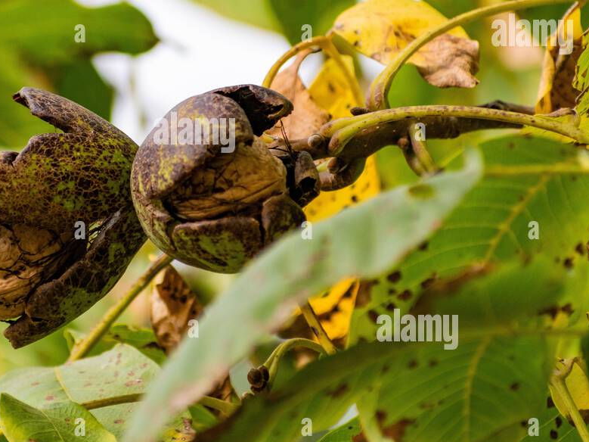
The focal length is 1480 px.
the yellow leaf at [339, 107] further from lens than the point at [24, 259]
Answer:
Yep
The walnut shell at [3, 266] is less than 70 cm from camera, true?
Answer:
Yep
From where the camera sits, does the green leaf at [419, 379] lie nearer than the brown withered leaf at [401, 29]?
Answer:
Yep
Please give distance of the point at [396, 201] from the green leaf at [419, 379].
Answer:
4.9 cm
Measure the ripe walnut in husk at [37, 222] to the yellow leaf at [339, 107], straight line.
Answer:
11.2 cm
